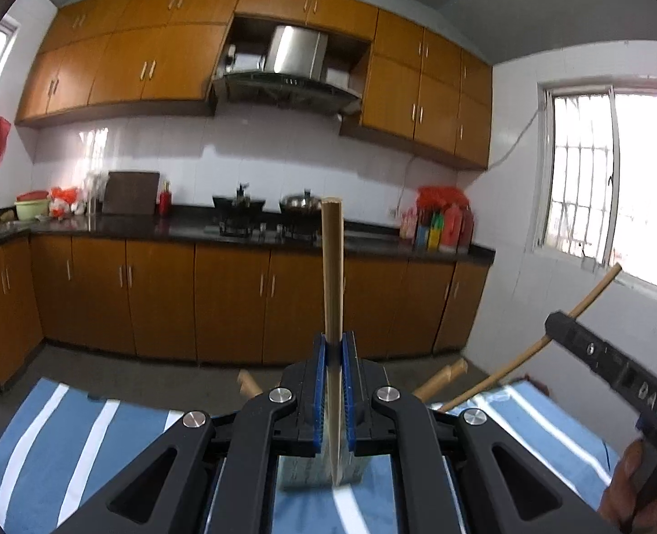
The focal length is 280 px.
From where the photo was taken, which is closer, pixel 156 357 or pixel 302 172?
pixel 156 357

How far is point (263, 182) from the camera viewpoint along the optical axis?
69.45 inches

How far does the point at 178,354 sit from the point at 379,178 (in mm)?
1787

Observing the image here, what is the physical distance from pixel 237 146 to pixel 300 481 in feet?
5.97

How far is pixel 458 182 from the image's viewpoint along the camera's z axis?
216.3cm

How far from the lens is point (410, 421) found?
0.06 meters

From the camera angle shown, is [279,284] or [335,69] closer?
[279,284]

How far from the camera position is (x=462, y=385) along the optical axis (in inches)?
61.66

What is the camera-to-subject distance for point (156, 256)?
1.17 m

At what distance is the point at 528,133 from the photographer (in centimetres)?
142.0

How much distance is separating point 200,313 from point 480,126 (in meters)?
2.28

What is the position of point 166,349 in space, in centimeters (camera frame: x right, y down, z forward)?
(-89.0, 44.8, 130.3)

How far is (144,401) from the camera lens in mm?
1014

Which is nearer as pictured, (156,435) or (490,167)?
(156,435)

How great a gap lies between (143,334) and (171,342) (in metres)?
0.17

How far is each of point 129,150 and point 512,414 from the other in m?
2.31

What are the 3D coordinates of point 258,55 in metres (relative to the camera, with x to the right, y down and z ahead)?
(-0.496, -1.467, 1.485)

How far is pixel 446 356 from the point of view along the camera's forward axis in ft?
6.30

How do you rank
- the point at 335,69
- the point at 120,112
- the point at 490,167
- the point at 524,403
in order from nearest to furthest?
the point at 524,403 < the point at 120,112 < the point at 335,69 < the point at 490,167

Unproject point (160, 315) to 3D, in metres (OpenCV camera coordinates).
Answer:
(-0.869, 0.249, 1.246)

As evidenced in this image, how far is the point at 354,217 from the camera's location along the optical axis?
2.01m

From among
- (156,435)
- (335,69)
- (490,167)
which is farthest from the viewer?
(490,167)

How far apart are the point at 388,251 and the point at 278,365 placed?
90.9 centimetres
